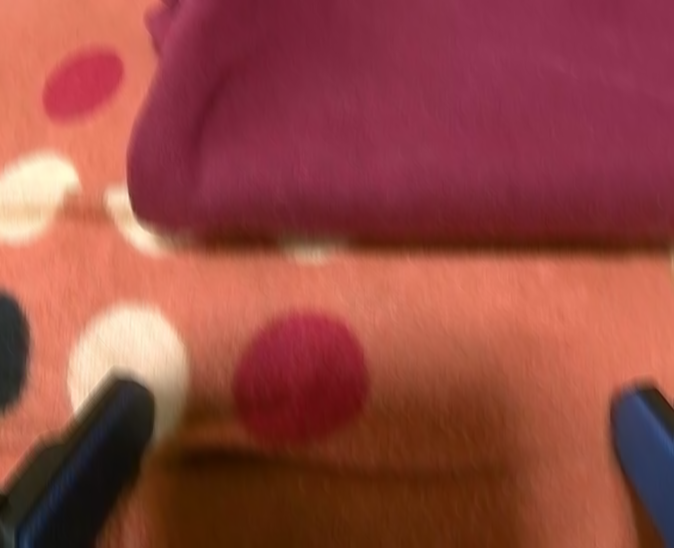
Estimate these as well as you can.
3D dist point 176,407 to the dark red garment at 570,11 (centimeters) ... 15.3
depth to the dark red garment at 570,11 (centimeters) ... 14.2
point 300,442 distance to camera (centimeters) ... 11.0
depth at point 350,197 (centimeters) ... 11.9
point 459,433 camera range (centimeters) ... 11.0
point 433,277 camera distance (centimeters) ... 12.4
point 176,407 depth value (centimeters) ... 11.3
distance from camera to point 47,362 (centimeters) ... 11.4
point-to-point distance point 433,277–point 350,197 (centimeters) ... 2.6
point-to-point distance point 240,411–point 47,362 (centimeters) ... 4.8
